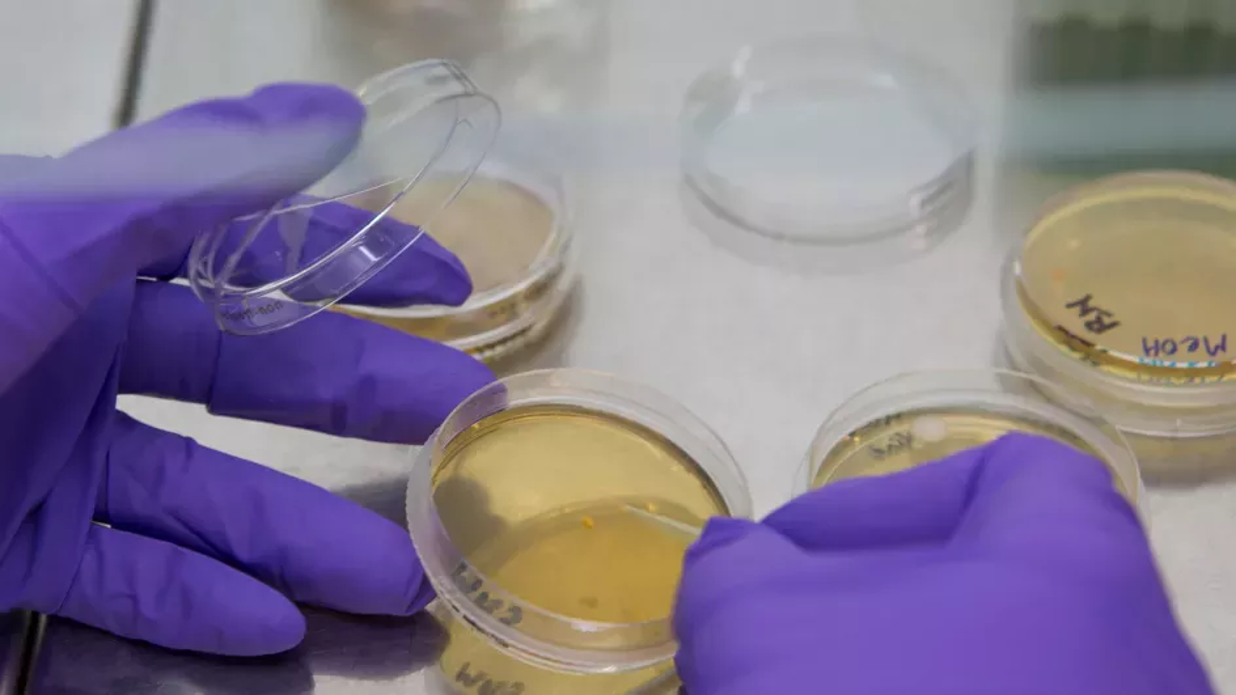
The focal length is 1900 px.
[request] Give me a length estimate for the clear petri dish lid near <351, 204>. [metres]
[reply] 0.093 m
